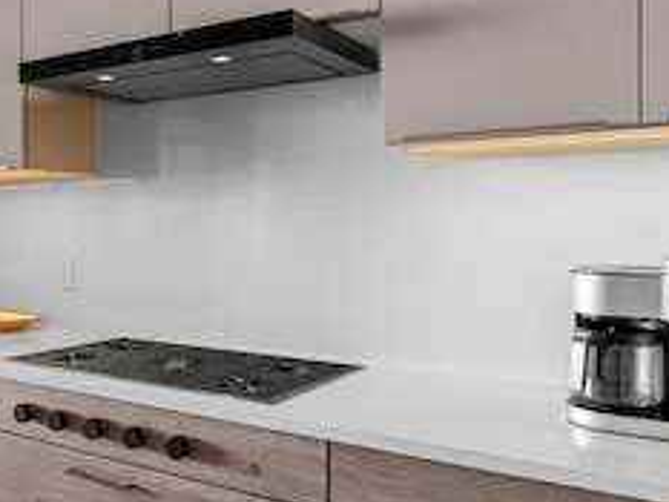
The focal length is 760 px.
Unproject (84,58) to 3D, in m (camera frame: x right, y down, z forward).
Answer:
(-0.65, -0.49, 1.86)

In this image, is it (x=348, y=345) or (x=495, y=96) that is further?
(x=348, y=345)

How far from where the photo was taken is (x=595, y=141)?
5.50ft

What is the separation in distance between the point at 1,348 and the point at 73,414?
0.56 meters

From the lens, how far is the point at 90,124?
240 cm

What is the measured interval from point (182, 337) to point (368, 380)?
73 centimetres

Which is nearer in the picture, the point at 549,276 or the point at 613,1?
the point at 613,1

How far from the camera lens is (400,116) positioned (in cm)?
166

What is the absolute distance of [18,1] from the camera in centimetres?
218

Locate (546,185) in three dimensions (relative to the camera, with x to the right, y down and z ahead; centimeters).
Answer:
(47, -15, 186)

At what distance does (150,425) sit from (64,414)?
27 cm

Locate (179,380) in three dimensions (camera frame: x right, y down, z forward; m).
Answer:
(-0.37, 0.30, 1.75)

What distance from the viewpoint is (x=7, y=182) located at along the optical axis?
2654mm

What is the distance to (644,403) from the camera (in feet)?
4.76

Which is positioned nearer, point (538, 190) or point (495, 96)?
point (495, 96)

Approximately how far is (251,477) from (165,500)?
0.24m

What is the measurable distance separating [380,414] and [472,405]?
22 cm

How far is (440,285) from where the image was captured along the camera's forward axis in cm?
197

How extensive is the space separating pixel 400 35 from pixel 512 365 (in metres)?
0.81

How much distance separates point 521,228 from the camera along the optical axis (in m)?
1.88

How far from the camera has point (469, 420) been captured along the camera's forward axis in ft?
4.93
